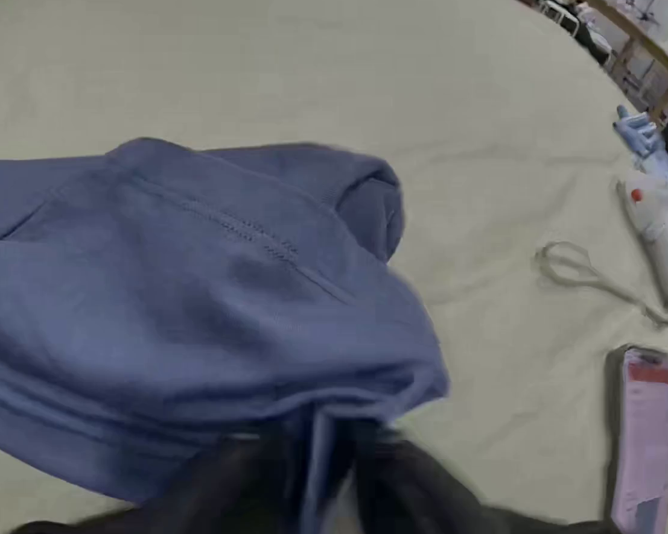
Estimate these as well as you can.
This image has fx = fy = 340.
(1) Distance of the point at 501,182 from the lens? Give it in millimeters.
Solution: In camera coordinates, the point at 501,182 has a depth of 207 millimeters.
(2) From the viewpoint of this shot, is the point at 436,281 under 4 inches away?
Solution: no
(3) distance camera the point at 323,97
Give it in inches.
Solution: The distance from the camera to the point at 323,97 is 8.3 inches.
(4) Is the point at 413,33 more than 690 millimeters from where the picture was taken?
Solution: no
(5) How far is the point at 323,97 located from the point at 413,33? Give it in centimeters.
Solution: The segment joining the point at 323,97 and the point at 413,33 has a length of 19.3 centimeters.
